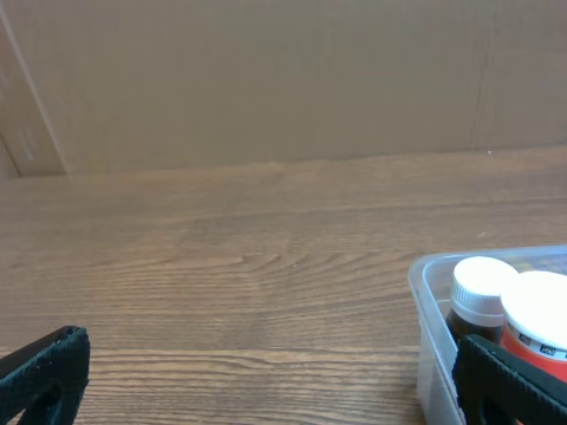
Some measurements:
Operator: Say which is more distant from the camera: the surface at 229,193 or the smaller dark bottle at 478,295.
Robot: surface at 229,193
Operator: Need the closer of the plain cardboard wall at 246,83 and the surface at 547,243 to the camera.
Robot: surface at 547,243
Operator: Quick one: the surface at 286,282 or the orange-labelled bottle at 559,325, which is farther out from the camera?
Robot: surface at 286,282
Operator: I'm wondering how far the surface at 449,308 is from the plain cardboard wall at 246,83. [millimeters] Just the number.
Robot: 438
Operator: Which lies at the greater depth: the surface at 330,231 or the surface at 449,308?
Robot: surface at 330,231
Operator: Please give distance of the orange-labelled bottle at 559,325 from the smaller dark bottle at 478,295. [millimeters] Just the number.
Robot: 49
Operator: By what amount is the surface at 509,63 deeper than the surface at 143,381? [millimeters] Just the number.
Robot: 242
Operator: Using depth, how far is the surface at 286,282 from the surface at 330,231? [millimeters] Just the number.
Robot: 95
